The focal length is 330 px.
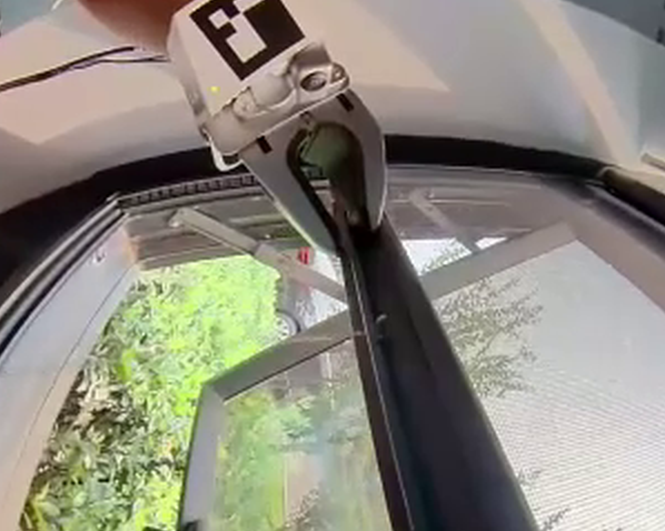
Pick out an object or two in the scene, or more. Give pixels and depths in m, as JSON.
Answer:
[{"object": "bar", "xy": [388, 358], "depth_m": 0.146}]

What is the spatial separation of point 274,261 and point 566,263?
0.48 meters

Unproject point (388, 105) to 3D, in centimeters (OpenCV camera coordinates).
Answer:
(6.7, -22.5, 47.5)

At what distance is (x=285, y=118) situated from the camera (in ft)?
0.80

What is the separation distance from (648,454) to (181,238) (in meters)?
0.68

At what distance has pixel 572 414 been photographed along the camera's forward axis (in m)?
0.29

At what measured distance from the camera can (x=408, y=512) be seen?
9.4cm

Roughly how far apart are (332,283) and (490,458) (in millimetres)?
491

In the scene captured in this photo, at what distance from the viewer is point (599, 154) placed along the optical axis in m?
0.50

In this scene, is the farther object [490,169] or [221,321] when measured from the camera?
[221,321]

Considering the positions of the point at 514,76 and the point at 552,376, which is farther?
the point at 514,76

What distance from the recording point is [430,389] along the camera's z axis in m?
0.12

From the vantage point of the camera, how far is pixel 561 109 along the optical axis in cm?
46.6

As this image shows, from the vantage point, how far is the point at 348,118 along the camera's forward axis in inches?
10.22

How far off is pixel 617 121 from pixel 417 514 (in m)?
0.69

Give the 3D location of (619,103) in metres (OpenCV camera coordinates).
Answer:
(0.451, -0.319, 0.451)

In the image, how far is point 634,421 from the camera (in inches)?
9.58

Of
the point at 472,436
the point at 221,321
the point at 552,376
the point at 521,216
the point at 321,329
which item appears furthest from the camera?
the point at 221,321
